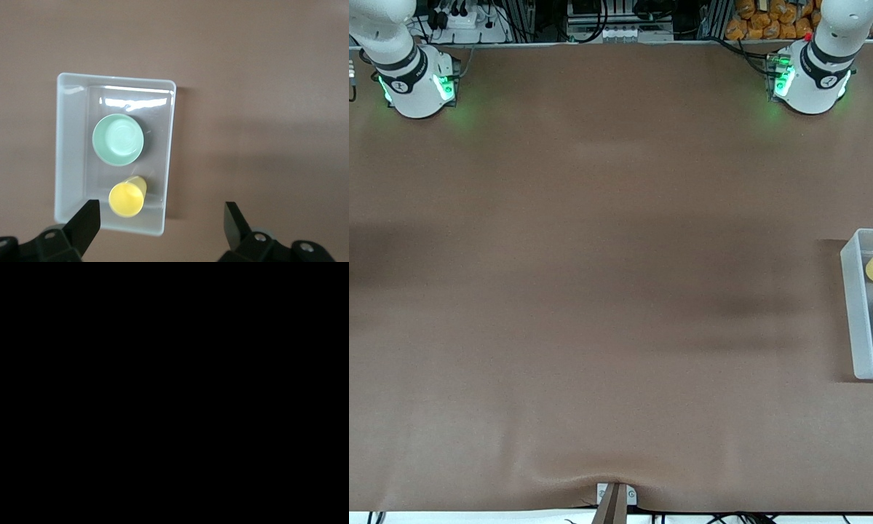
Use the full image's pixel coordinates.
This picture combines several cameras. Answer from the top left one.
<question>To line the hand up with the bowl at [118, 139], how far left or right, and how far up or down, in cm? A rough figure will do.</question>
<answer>left 14, up 1</answer>
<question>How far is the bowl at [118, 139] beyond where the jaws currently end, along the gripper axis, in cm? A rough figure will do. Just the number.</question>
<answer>37</answer>
